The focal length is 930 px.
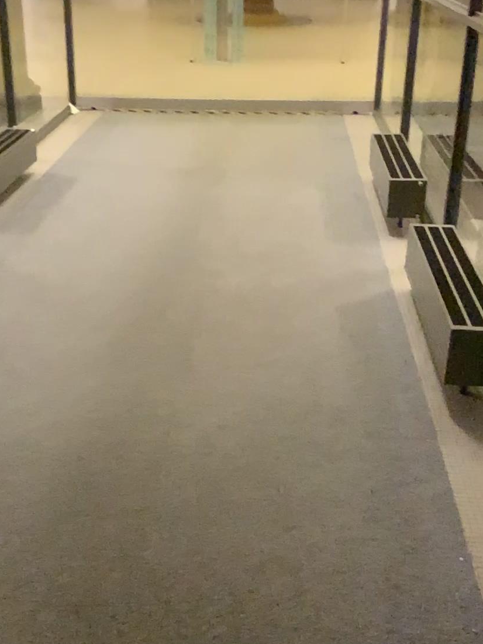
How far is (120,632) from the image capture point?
7.15 feet

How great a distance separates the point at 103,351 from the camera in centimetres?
362

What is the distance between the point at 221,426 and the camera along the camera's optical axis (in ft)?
10.1

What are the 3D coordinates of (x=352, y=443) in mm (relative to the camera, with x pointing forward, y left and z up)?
(3012, -357, -391)

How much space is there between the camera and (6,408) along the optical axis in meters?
3.18

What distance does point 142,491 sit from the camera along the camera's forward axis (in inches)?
107

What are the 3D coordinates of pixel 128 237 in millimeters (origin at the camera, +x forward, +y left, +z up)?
(4827, 585, 440)

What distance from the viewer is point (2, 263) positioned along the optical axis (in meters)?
4.48

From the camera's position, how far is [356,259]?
4567 mm

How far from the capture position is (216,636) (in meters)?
2.18

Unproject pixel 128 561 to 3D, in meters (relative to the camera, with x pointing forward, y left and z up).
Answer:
(2.42, 0.29, -0.63)

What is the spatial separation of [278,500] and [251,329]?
1.22 meters

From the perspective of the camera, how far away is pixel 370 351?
3.65 metres
